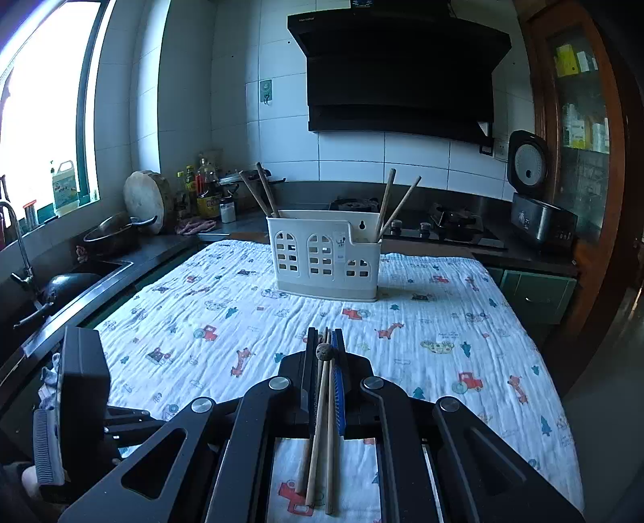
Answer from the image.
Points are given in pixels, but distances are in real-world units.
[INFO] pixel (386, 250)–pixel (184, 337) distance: 526 mm
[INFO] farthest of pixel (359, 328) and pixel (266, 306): pixel (266, 306)
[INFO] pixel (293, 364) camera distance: 92 mm
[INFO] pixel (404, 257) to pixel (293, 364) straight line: 552 mm
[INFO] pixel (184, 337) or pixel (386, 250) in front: pixel (184, 337)
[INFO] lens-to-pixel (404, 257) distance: 593 mm
